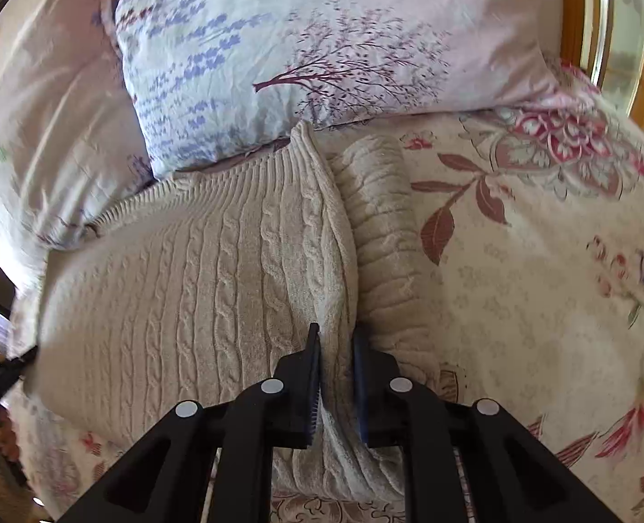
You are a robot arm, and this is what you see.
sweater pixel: x=178, y=284
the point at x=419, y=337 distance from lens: 108 mm
